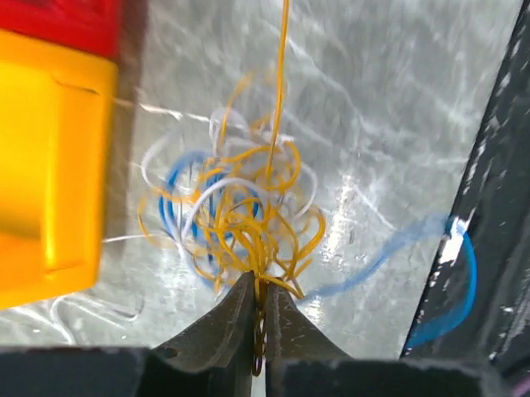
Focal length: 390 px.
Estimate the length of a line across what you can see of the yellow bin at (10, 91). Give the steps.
Actual size ~ 11.9 cm
Edge pixels: (41, 41), (41, 298)
Size in pixels = 298 - 41 = 257 px
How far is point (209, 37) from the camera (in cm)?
20.5
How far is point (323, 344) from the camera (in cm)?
8.3
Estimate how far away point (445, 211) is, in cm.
23.5
